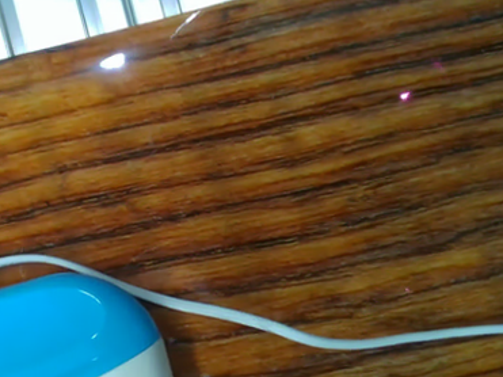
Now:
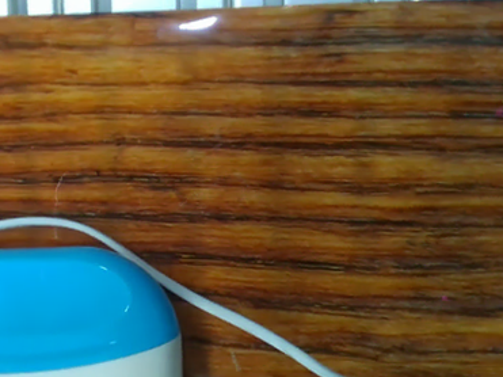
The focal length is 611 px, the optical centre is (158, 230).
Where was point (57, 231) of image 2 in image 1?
[22, 268]
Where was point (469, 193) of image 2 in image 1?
[391, 141]
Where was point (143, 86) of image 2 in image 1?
[71, 113]
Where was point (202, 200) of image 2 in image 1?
[151, 205]
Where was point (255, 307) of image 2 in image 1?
[226, 295]
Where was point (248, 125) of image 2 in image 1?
[177, 126]
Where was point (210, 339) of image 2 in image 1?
[192, 337]
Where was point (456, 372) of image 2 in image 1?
[427, 310]
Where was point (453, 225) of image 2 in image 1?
[385, 174]
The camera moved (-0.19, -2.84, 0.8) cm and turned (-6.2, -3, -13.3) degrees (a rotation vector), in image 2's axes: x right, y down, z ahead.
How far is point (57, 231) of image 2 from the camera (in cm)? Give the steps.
In image 1: (22, 268)
Lens distortion: small
Without the rotation = (22, 268) rotated by (6.2, 3, 13.3) degrees = (57, 174)
Shift in y = 174 − 231 = -57 px
Pixels from centre = 174 − 230 = -56 px
Depth = (focal length × move down − pixels from centre × move ahead) ÷ shift = (611 × (-2.84) − (-56) × 0.8) ÷ (-57) = (-1735.24 − (-44.8)) ÷ (-57) = -1690.44 ÷ (-57) = 29.7 cm
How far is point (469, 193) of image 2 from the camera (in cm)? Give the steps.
In image 1: (391, 141)
Lens distortion: small
Without the rotation = (391, 141) rotated by (6.2, 3, 13.3) degrees = (455, 133)
Shift in y = 133 − 193 = -60 px
Pixels from centre = 133 − 230 = -97 px
Depth = (focal length × move down − pixels from centre × move ahead) ÷ shift = (611 × (-2.84) − (-97) × 0.8) ÷ (-60) = (-1735.24 − (-77.6)) ÷ (-60) = -1657.64 ÷ (-60) = 27.6 cm
